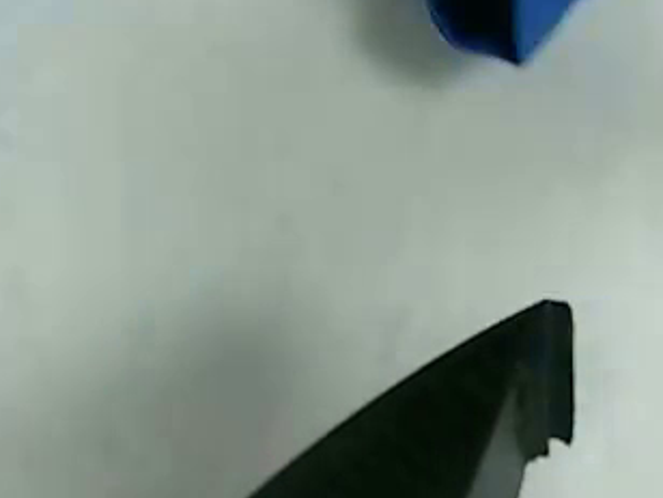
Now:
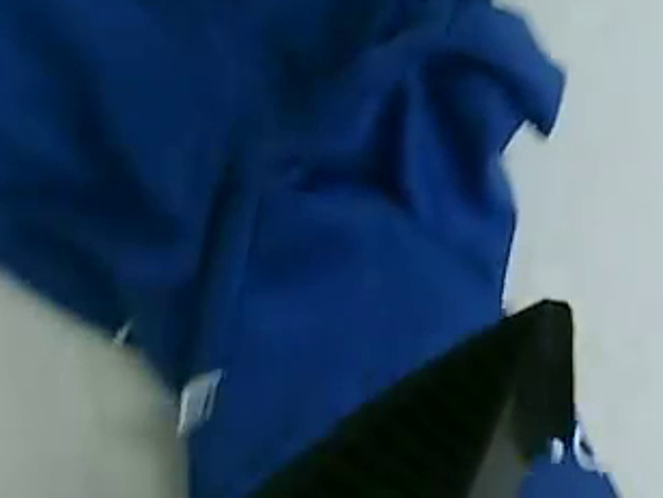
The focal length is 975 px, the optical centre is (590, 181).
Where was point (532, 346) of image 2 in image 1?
on the gripper
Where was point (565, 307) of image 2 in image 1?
on the gripper
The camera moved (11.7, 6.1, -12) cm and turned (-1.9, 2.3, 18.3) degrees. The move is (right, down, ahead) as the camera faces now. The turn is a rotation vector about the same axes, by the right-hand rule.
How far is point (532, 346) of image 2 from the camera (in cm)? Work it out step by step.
In image 1: it moves with the camera, so can't triangulate
Estimated depth ≈ 12.3 cm
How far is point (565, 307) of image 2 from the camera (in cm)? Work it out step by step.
In image 1: it moves with the camera, so can't triangulate
Estimated depth ≈ 13.3 cm
